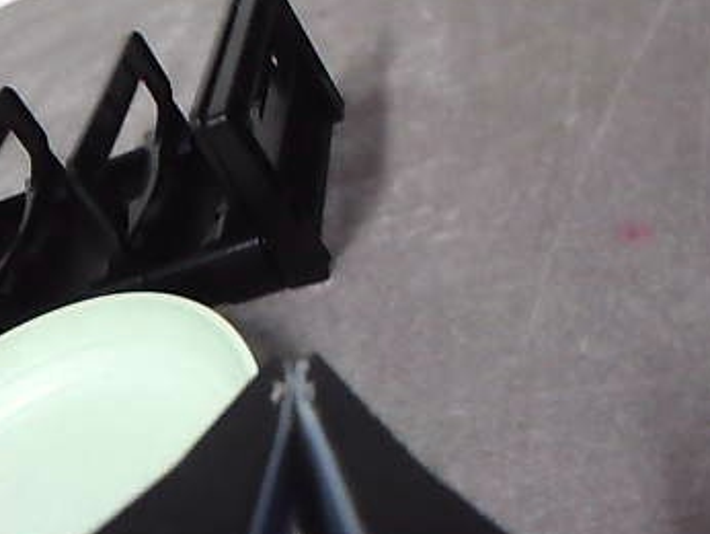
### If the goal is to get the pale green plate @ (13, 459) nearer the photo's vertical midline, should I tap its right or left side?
Left.

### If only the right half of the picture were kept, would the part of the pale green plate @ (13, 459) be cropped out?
Yes.

